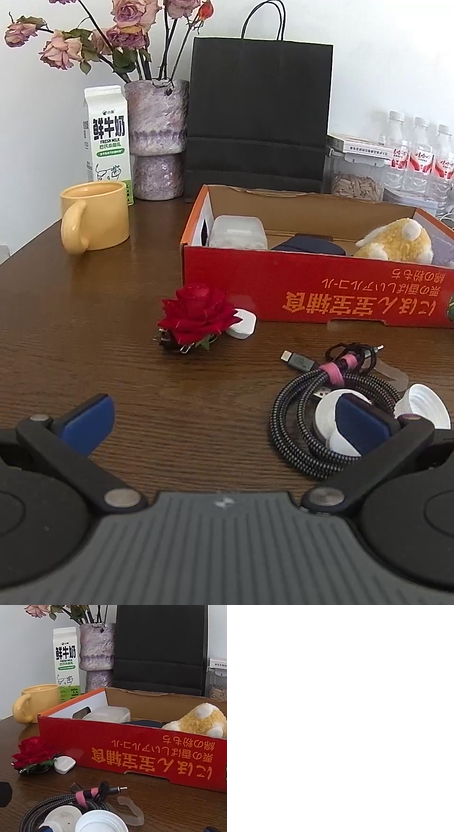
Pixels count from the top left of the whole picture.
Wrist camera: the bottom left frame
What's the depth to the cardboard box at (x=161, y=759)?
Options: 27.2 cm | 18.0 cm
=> 27.2 cm
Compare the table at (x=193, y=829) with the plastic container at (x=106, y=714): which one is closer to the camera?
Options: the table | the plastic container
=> the table
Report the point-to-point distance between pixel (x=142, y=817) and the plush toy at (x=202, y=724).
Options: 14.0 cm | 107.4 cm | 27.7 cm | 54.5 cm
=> 14.0 cm
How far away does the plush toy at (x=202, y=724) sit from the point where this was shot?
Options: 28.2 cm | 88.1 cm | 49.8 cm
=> 28.2 cm
